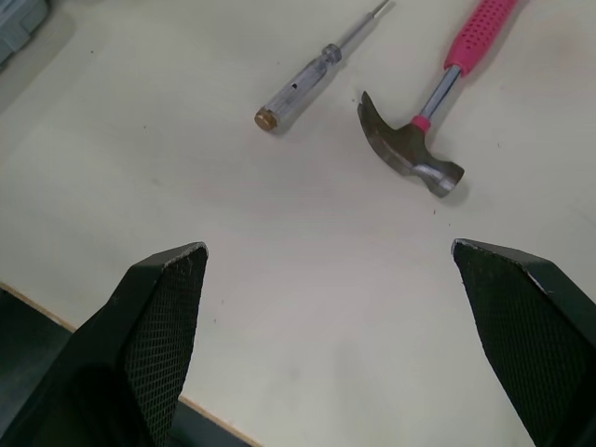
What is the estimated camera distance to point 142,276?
0.07 metres

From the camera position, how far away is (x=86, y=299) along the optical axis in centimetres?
18.5

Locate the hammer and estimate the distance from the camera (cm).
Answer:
(411, 154), 20.5 cm

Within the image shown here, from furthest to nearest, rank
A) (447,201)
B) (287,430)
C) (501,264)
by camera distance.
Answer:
(447,201) → (287,430) → (501,264)

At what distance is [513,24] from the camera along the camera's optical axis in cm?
24.8

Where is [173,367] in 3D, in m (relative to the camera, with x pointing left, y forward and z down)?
(0.026, 0.075, 0.030)

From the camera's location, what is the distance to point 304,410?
176 millimetres

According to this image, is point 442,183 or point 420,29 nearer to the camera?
point 442,183

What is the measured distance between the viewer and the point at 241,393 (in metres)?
0.18

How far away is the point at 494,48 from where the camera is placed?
0.791 feet

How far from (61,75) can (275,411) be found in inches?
8.82

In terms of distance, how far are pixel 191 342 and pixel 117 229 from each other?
131 millimetres

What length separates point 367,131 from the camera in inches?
8.40

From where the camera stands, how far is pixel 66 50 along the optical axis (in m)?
0.22

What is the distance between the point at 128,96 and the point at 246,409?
18.6 centimetres

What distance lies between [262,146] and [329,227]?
0.202 ft

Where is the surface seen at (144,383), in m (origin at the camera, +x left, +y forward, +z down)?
(0.027, 0.063, 0.028)

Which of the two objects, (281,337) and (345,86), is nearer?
(281,337)
